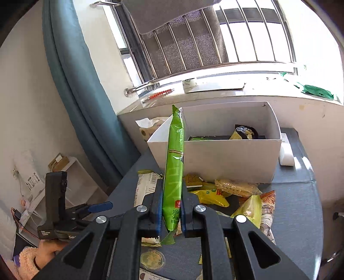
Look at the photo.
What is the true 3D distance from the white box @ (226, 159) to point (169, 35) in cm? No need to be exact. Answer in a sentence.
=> Between the white box @ (226, 159) and point (169, 35), the distance is 92 centimetres.
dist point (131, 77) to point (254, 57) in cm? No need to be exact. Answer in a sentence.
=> Point (254, 57) lies at a distance from point (131, 77) of about 89 centimetres.
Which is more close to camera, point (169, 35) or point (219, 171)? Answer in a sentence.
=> Of point (169, 35) and point (219, 171), the camera is closer to point (219, 171).
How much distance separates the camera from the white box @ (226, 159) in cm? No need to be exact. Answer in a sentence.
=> The distance between the camera and the white box @ (226, 159) comes out to 24 centimetres.
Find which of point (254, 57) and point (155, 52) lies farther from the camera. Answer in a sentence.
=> Comparing point (254, 57) with point (155, 52), the object at greater depth is point (155, 52).
